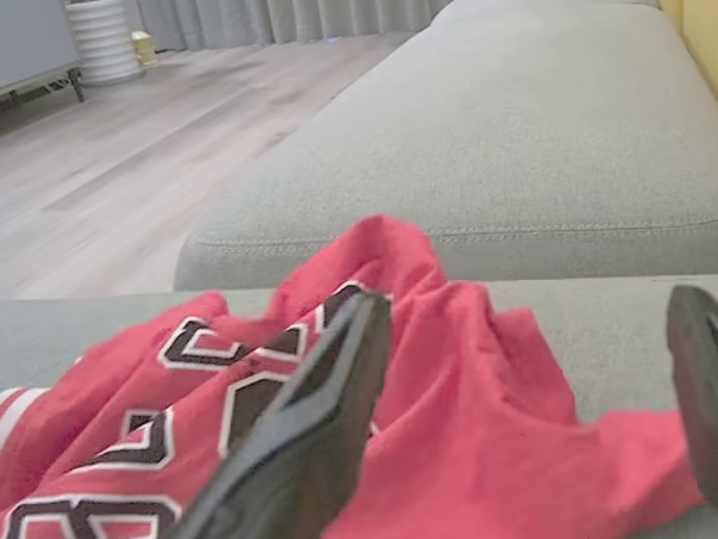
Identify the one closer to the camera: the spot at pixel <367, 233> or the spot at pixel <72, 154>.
spot at pixel <367, 233>
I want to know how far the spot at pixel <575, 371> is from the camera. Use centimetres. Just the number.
30.2
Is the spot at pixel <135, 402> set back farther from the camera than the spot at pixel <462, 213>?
no
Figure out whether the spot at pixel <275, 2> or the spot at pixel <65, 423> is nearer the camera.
spot at pixel <65, 423>
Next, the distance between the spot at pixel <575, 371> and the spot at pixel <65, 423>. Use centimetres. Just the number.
20.3
